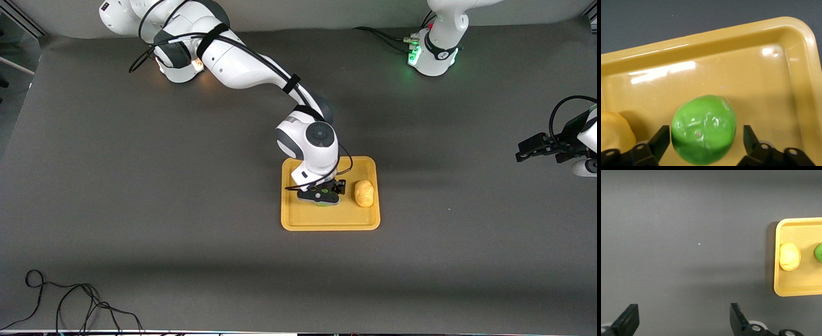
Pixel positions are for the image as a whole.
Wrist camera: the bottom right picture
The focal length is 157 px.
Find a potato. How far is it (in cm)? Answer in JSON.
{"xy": [789, 256], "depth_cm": 49.2}
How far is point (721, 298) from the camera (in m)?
0.555
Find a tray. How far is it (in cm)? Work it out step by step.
Pixel: (798, 287)
Endpoints: (797, 218), (797, 295)
Span in the image = 295 - 218 = 77 px
True span ≈ 26.5 cm
Depth = focal length * true span / span in the image = 157 * 26.5 / 77 = 54.0 cm
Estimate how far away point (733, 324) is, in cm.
13.9
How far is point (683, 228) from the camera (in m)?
0.516
